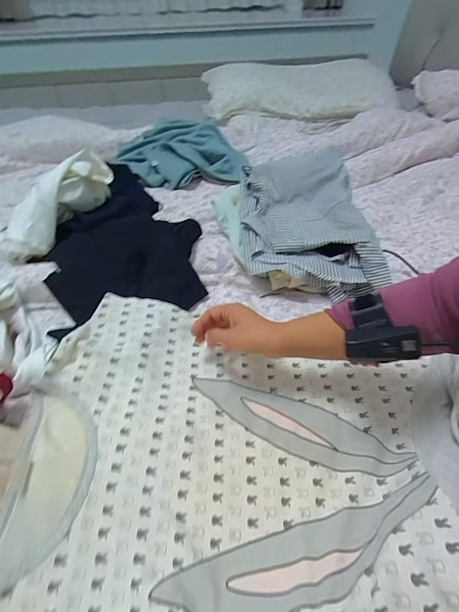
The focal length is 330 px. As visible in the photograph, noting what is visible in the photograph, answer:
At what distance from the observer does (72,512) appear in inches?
13.41

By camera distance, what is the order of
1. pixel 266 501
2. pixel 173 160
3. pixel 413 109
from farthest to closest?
pixel 413 109 → pixel 173 160 → pixel 266 501

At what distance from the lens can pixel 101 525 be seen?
33.7 cm

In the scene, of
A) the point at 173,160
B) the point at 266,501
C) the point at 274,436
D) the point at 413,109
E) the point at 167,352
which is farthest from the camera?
the point at 413,109

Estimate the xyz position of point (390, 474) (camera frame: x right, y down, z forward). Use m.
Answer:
(0.191, 0.201, 0.387)

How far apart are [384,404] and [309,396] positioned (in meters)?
0.10

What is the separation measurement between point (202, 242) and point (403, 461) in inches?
19.57

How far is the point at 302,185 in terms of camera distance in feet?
2.19

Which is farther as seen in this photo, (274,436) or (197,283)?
(197,283)

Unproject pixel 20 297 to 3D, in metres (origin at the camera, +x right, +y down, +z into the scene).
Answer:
(-0.373, -0.016, 0.580)

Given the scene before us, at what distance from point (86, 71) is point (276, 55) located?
1.08 meters

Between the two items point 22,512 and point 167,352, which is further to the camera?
point 167,352

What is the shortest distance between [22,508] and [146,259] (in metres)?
0.40

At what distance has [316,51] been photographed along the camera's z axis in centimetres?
192.5

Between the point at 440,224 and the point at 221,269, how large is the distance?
535 mm

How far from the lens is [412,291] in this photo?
1.118ft

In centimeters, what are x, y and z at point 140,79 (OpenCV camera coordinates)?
(-50.6, -129.5, 186.0)

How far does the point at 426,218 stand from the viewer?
2.537 feet

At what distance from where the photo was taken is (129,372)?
465mm

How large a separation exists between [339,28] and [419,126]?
152.1cm

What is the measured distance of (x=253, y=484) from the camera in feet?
1.26

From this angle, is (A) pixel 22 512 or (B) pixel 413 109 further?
(B) pixel 413 109

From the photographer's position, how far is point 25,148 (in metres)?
0.92
